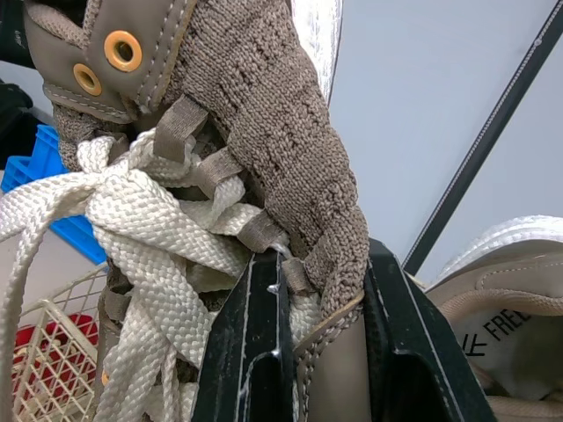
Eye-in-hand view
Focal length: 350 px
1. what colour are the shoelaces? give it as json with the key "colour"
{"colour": "white"}
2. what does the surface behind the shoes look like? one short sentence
it's a plain, pale bluish-grey surface with a thin black strip running diagonally across it.
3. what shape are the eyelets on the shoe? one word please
round
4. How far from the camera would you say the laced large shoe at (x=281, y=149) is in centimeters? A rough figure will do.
8 cm.
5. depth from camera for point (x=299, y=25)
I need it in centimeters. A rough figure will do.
10 cm.
